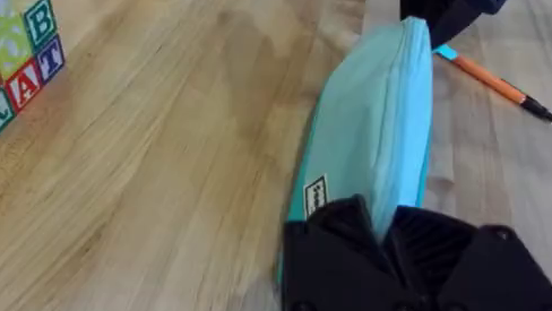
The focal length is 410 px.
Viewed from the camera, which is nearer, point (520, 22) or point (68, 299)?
point (68, 299)

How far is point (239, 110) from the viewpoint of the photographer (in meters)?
0.326

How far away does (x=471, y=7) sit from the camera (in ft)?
0.974

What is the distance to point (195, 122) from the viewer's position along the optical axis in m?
0.308

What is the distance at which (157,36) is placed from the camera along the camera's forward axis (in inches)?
14.18

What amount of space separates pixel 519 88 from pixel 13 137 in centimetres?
45.2

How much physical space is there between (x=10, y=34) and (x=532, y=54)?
0.505 meters

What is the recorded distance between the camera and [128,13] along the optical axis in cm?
37.2

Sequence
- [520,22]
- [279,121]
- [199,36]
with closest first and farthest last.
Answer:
[279,121] < [199,36] < [520,22]

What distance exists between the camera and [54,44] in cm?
29.7

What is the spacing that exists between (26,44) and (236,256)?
191 millimetres

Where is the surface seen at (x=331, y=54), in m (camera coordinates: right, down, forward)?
(0.053, -0.095, 0.395)

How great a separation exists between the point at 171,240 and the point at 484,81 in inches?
13.57

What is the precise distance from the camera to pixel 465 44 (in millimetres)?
458

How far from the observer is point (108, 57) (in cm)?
33.3

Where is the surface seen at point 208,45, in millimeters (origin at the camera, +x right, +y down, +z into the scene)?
(-59, -96, 367)

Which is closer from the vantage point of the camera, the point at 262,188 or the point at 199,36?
the point at 262,188

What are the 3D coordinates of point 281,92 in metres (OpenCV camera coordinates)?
(0.004, -0.053, 0.348)

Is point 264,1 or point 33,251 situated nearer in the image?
point 33,251

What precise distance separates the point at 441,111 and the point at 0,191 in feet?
1.135

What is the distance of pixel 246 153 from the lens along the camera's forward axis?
0.300 m

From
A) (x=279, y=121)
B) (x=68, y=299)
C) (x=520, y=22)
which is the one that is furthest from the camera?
(x=520, y=22)

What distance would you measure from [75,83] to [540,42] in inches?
19.98
